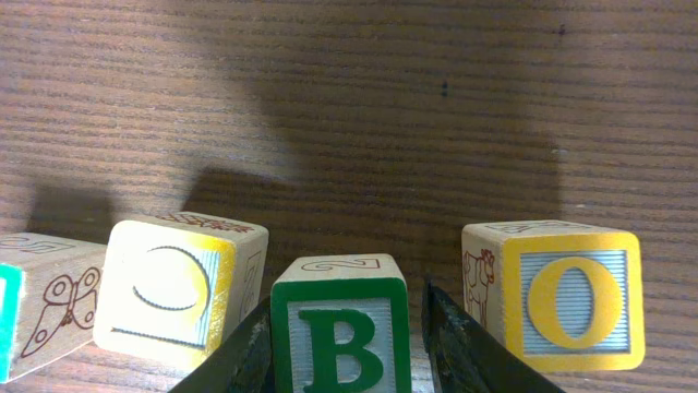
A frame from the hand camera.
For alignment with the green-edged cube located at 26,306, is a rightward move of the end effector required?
nope
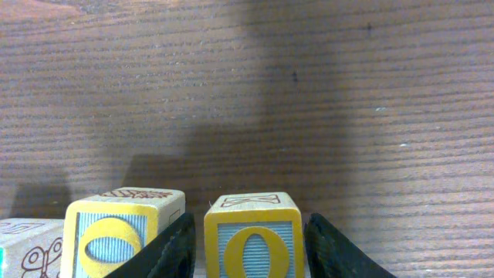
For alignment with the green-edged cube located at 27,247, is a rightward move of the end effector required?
nope
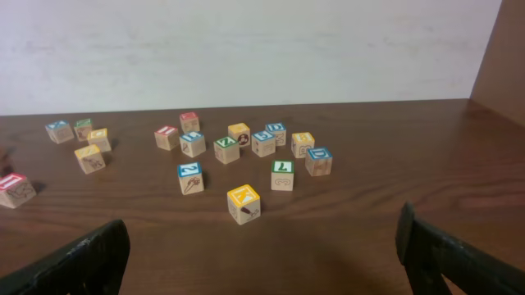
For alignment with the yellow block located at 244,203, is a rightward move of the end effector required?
nope
